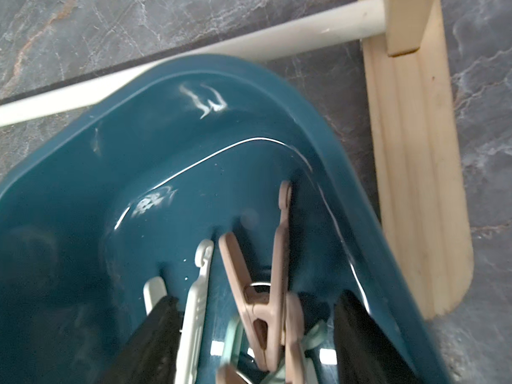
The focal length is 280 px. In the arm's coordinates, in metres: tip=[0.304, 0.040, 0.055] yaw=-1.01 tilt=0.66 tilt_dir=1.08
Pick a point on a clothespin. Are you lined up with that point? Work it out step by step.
Clothespin: pixel (261, 307)
Spot straight below the gripper: (297, 280)
Gap right in the image ~ -0.014 m
Gap up in the image ~ -0.010 m
Image right, in the arm's axes = (cos(yaw), sin(yaw)) = (cos(-1.01), sin(-1.01)) = (0.532, -0.847)
Image up, in the arm's axes = (-sin(yaw), cos(yaw)) = (0.847, 0.532)
Move = gap right * image right + gap up * image up = -0.014 * (0.532, -0.847) + (-0.010) * (0.847, 0.532) = (-0.016, 0.007) m
Target = tip + move = (0.304, 0.040) + (-0.016, 0.007) = (0.288, 0.047) m
Length of the move = sqrt((-0.016)**2 + 0.007**2) = 0.017 m
Lined up (within 0.02 m)? 0.017 < 0.02, so yes
